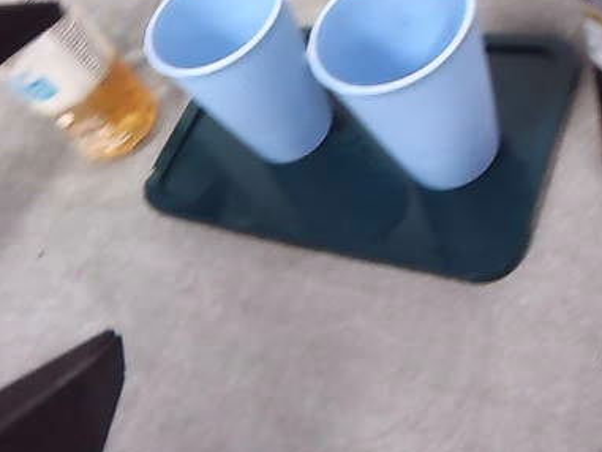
[INFO] jaw tips to the tray at (x=479, y=228) forward along the approach axis: 24.5 cm.
[INFO] the tray at (x=479, y=228) sideways correction: Right by 6.1 cm.
